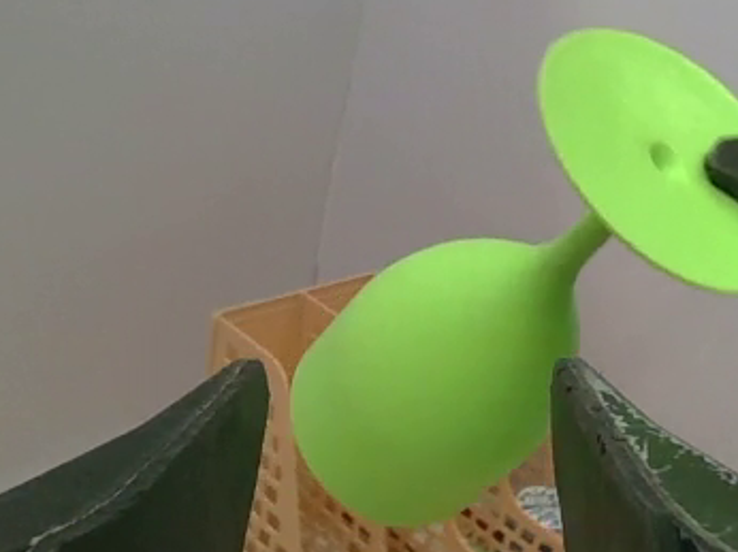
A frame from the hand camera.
Q1. Which of the two, the spot at pixel column 280, row 3 or the spot at pixel column 20, row 15, is further from the camera?
A1. The spot at pixel column 280, row 3.

Q2. Which is nearest the camera out of the spot at pixel column 225, row 267 and the spot at pixel column 43, row 484?
A2. The spot at pixel column 43, row 484.

Q3. At what distance from the camera does the spot at pixel column 150, row 489 appear? No need to be exact.
A3. Approx. 0.09 m.

Q4. the depth at the spot at pixel column 35, row 472? No need to be exact.
A4. Approx. 0.83 m.

Q5. I'd like to know the distance between the spot at pixel column 20, row 15 and the spot at pixel column 43, row 484. No need to be exact.
A5. Approx. 0.61 m.

Q6. What depth would a depth sensor at the camera report for the spot at pixel column 640, row 384? No need to be exact.
A6. Approx. 0.80 m.

Q7. Distance from the spot at pixel column 35, row 472 to the spot at pixel column 280, row 3? No need to be exact.
A7. Approx. 0.51 m.

